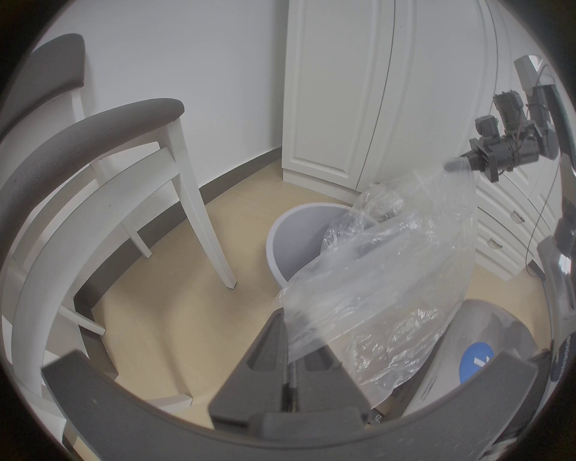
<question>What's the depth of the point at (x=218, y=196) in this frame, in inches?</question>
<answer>29.4 inches</answer>
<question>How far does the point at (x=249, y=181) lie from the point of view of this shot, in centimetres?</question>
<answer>85.9 centimetres</answer>
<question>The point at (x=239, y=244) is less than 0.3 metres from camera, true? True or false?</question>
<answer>false</answer>
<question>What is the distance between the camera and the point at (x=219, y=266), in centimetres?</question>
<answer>33.5 centimetres</answer>
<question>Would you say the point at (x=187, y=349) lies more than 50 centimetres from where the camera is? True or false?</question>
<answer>false</answer>
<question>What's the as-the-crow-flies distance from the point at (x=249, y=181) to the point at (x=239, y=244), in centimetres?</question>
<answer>46.6 centimetres</answer>
